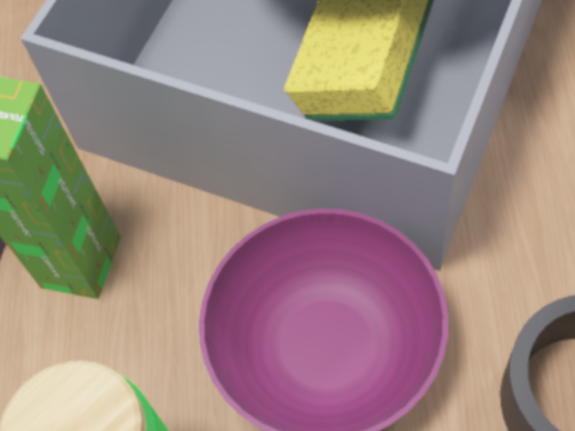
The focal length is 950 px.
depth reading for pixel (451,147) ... 63 centimeters
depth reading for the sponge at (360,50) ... 58 centimeters
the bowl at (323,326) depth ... 57 centimeters
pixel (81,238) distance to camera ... 55 centimeters
